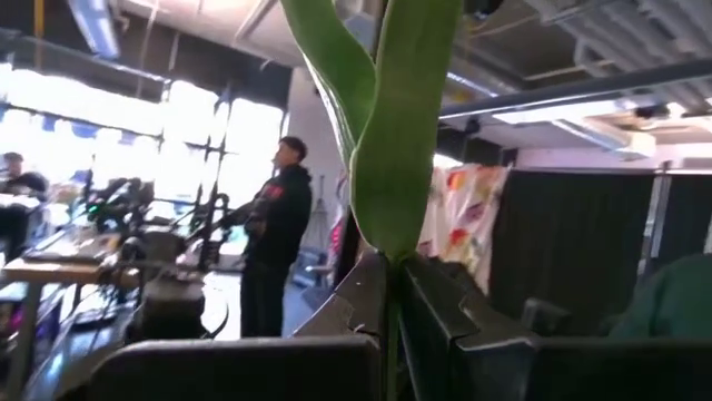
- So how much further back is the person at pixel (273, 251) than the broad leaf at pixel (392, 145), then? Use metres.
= 2.51
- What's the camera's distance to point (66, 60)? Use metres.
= 3.76
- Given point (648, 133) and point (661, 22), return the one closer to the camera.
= point (661, 22)
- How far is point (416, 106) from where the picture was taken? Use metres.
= 0.10
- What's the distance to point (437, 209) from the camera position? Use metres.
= 2.83
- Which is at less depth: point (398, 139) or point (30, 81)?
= point (398, 139)
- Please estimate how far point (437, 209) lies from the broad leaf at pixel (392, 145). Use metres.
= 2.80
